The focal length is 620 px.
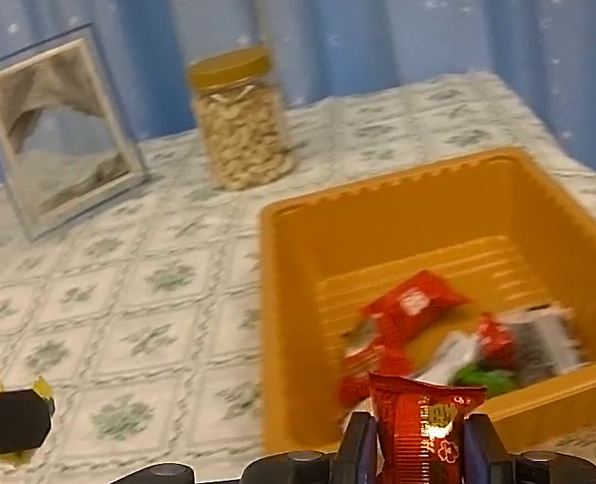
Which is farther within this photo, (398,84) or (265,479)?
(398,84)

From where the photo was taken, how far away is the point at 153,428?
396mm

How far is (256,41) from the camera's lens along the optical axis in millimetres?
913

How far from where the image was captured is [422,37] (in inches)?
35.62

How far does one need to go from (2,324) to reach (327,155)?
15.74 inches

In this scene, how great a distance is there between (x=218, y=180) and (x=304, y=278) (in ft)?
0.876

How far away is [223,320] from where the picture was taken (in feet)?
1.594

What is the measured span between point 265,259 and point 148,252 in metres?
0.232

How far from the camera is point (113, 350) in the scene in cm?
49.1

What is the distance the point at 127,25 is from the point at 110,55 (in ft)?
0.181

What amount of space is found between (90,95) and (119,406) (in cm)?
44.6

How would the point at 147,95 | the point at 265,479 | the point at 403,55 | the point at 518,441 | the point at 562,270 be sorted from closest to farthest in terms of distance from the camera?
1. the point at 265,479
2. the point at 518,441
3. the point at 562,270
4. the point at 403,55
5. the point at 147,95

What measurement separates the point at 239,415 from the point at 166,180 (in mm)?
454

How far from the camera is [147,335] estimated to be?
495 mm

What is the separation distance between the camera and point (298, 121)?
85.4 cm

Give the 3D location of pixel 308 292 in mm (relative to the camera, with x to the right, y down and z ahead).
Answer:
(7, 37, 461)

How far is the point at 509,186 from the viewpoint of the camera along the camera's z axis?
471mm

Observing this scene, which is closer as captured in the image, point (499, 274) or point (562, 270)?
point (562, 270)

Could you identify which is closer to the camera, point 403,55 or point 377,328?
point 377,328

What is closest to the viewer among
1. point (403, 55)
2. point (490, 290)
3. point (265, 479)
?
point (265, 479)

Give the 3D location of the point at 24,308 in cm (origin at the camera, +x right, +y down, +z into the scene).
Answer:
(-27.8, 6.1, 58.8)

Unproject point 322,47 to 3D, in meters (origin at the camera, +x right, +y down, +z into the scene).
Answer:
(0.031, -0.309, 0.965)

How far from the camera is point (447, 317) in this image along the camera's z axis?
16.25 inches
